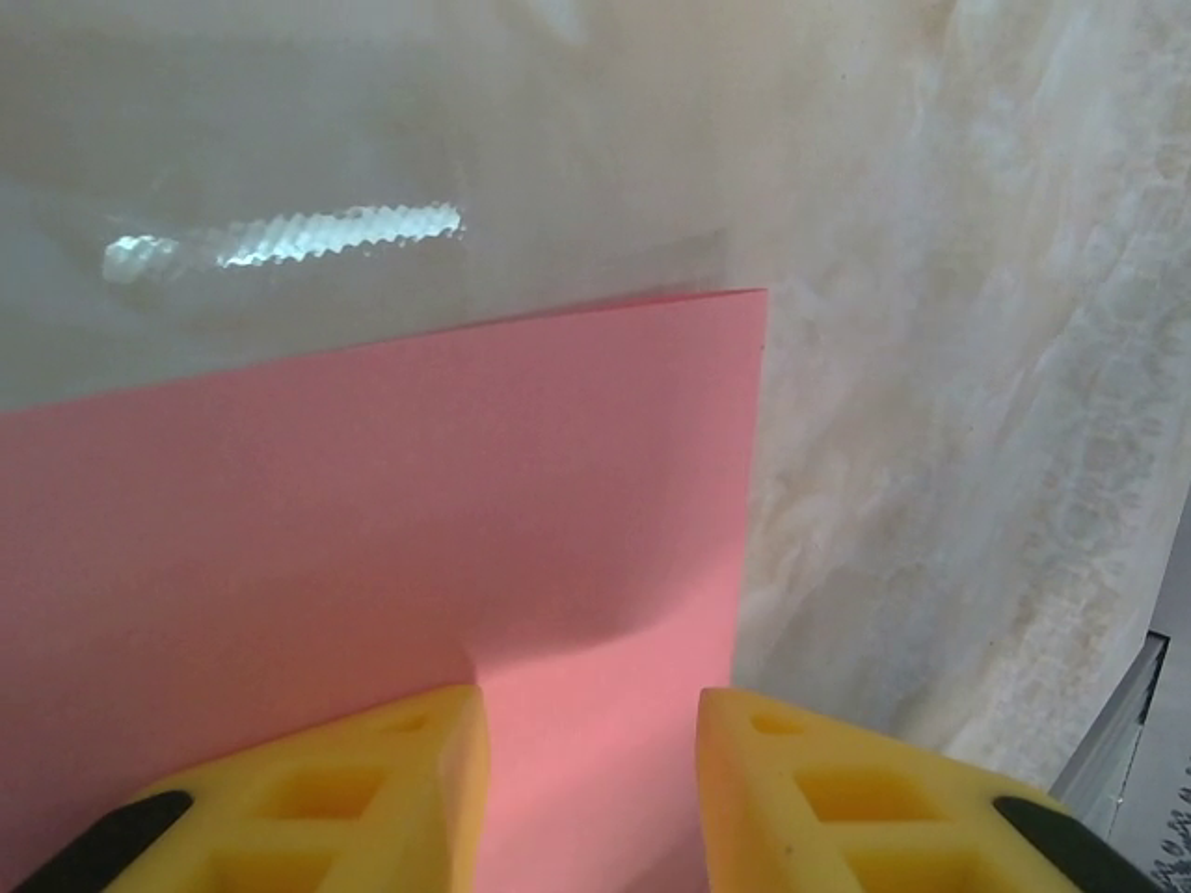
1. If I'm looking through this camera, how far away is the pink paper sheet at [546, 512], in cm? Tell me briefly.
It's about 9.1 cm away.
